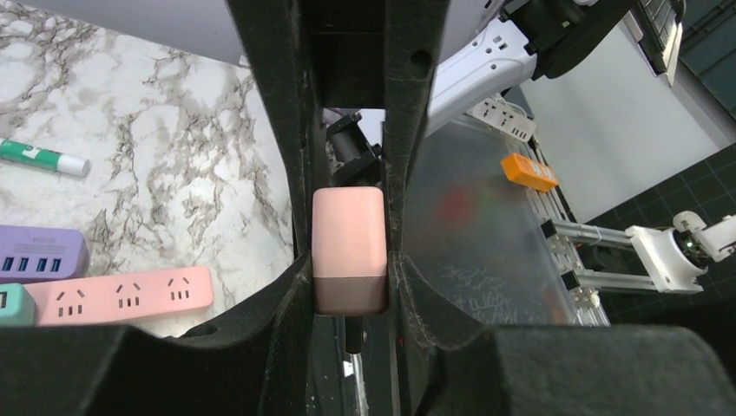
camera-to-spot at pixel [167, 160] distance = 46.2 cm
depth gap the spot at pixel [95, 161] vs the pink plug seen at [349, 251] = 28.9 cm
camera range gap the spot at pixel [223, 27] over the spot at pixel [430, 33] = 47.6 cm
the purple power strip seen at [39, 253] distance to camera = 32.5 cm
depth of the spot at pixel [687, 241] = 77.0 cm
distance from camera to the spot at pixel [268, 197] = 50.1 cm
the purple power strip seen at [39, 253] → the spot at pixel [268, 197] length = 24.0 cm
the spot at pixel [177, 64] z-depth = 55.0 cm
